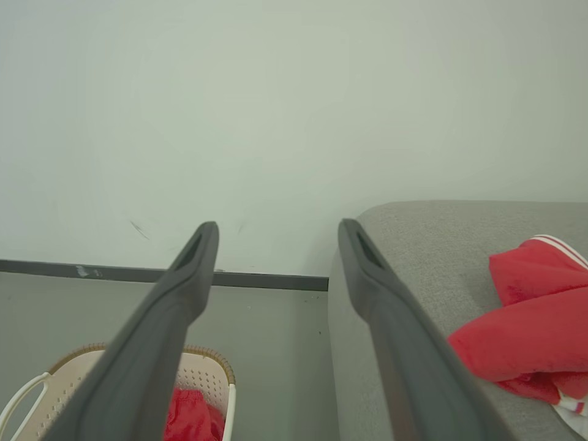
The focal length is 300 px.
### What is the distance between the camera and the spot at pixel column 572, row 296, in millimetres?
That's 210 millimetres.

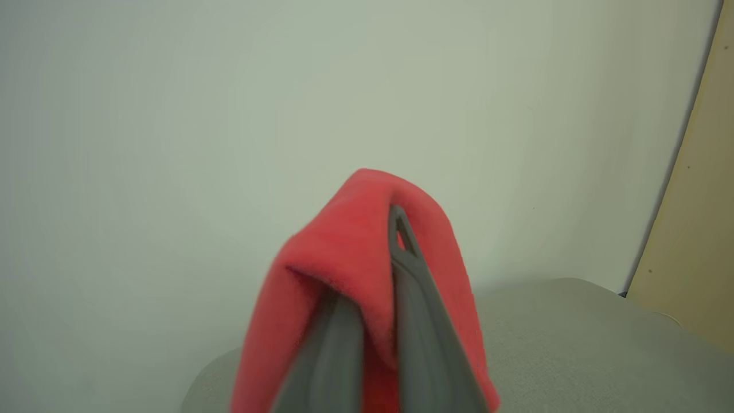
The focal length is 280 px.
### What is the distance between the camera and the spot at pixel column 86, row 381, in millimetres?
That's 525 millimetres.

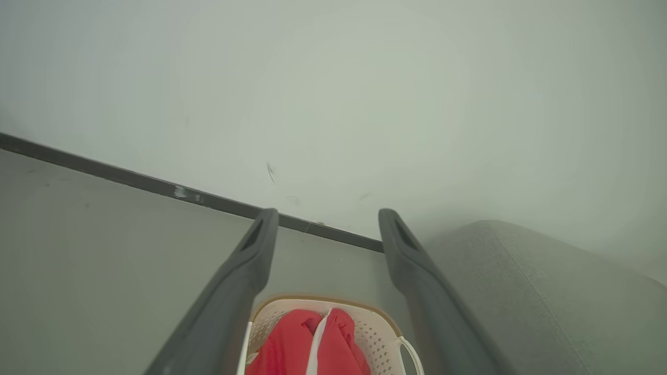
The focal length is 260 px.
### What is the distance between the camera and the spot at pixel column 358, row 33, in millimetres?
That's 442 millimetres.

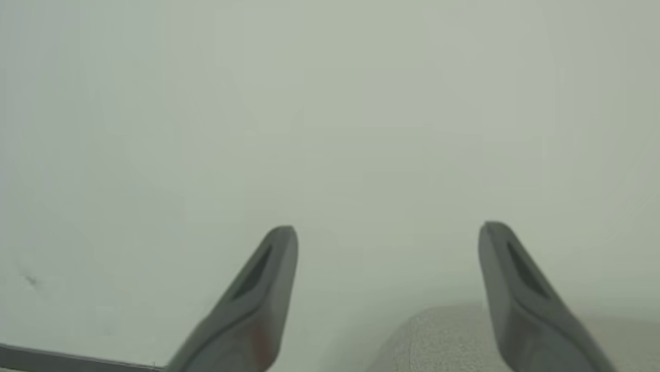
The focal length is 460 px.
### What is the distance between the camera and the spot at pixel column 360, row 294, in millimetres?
That's 570 millimetres.

